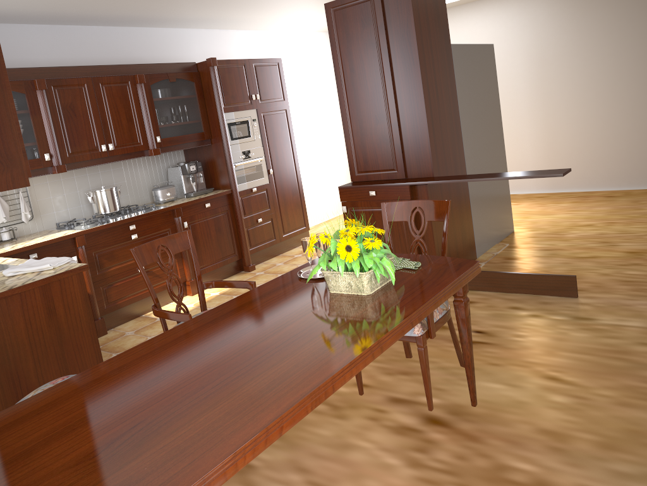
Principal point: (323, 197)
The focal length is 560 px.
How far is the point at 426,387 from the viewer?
2127mm

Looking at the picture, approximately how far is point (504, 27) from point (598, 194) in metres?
2.28

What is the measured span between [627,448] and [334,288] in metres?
1.25

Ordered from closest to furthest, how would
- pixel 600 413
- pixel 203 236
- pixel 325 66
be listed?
pixel 600 413
pixel 203 236
pixel 325 66

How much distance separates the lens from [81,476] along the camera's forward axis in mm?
1092

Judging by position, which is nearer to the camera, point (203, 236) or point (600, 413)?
point (600, 413)

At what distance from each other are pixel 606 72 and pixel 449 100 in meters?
2.99

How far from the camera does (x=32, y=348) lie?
8.66 feet

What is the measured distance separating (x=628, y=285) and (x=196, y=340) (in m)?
3.01

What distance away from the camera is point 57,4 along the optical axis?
159 inches

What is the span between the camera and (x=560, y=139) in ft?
21.9

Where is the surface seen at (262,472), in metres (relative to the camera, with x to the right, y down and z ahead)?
(-0.25, 1.11, 2.27)

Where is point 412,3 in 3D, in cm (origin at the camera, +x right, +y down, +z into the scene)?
(62, -136, 390)

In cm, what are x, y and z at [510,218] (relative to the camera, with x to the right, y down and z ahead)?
(177, 19, 528)

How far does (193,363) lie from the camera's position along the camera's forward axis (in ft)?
5.07

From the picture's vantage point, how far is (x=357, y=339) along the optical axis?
1527mm

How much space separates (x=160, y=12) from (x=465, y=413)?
4.02m

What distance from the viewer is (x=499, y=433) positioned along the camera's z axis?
7.46 ft

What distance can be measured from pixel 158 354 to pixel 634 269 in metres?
3.43

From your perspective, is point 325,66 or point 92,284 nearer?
point 92,284

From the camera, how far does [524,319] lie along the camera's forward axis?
3318mm

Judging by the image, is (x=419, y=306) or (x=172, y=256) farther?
(x=172, y=256)

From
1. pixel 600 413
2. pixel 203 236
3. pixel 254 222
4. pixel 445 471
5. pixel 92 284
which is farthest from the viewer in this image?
pixel 254 222
